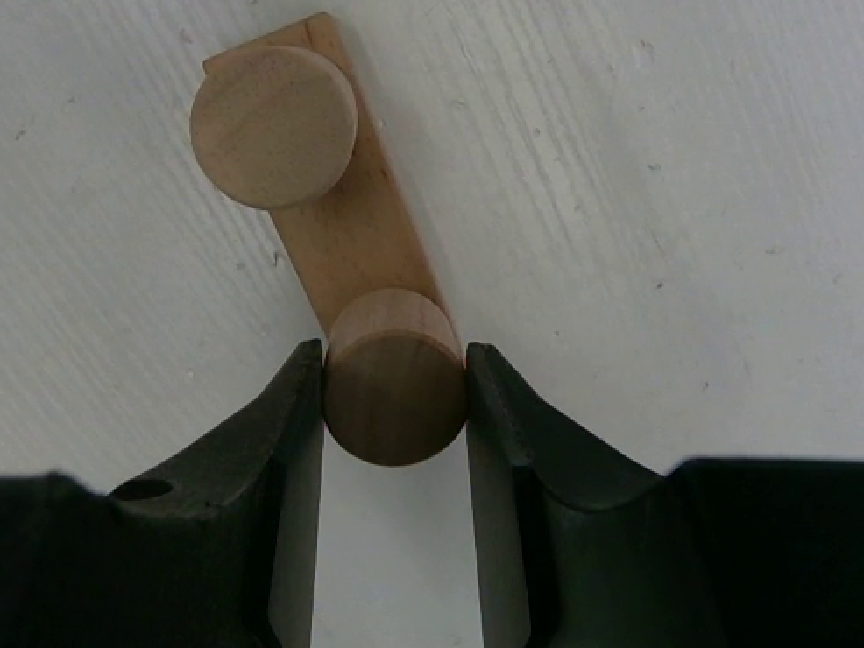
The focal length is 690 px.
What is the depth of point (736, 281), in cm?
18.0
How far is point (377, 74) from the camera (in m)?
0.162
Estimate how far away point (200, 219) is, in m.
0.170
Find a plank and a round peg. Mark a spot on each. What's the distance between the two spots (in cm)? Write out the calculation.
Plank: pixel (361, 239), depth ≈ 15.7 cm
Round peg: pixel (395, 394), depth ≈ 13.1 cm
Gap across the image ≈ 3.1 cm
Depth gap = 15.7 - 13.1 = 2.6 cm
Total distance = √(gap across the image² + depth gap²) = √(3.1² + 2.6²) = 4.0 cm
